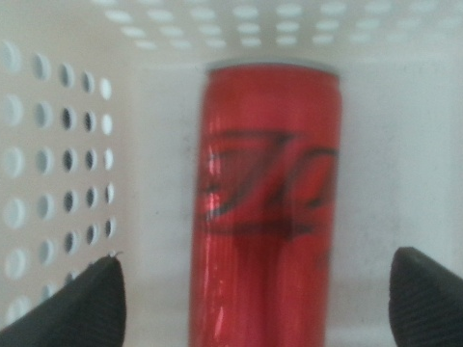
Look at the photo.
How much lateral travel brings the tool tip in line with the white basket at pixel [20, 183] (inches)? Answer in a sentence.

Laterally, the white basket at pixel [20, 183] lies away from the gripper tips by 2.9 inches to the left.

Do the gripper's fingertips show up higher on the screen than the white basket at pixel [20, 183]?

No.

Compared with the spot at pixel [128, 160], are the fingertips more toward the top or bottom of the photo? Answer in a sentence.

The fingertips are closer to the bottom edge than the spot at pixel [128, 160].

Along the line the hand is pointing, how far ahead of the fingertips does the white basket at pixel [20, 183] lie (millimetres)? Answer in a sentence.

Ignoring sideways offset, the white basket at pixel [20, 183] is ahead of the fingertips along the approach axis by 26 millimetres.

